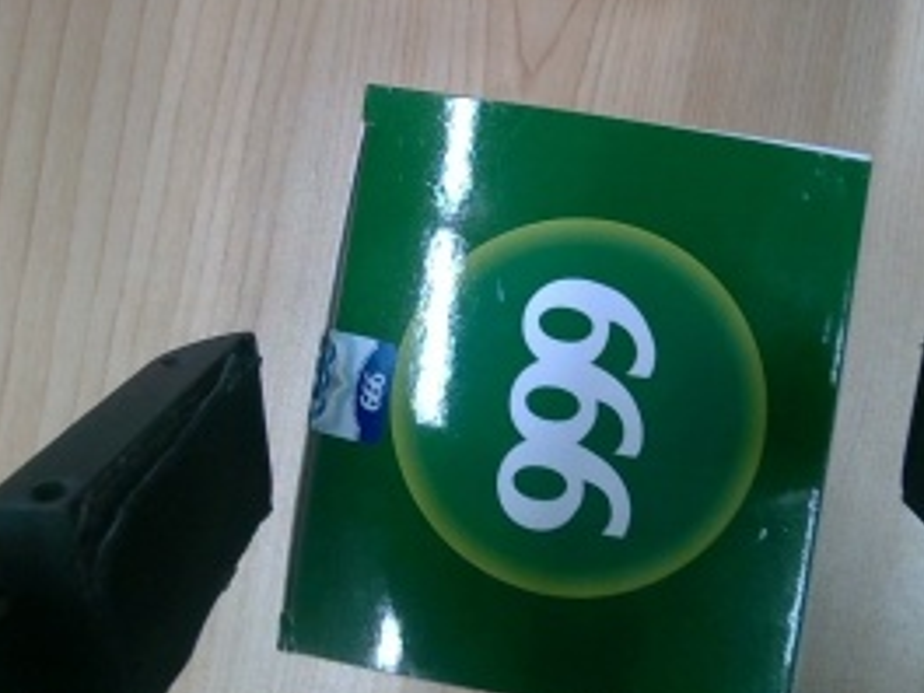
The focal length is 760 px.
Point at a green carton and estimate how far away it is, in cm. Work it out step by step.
Pixel: (582, 362)
Endpoints: (321, 371), (826, 447)
Size in pixels = √((826 - 321)² + (447 - 371)²) = 511 px
Actual size ≈ 7.5 cm
Depth = focal length · actual size / size in pixels = 760 · 7.5 / 511 = 11.2 cm
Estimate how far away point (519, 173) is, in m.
0.113
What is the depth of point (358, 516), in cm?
11.3
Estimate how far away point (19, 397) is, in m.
0.197
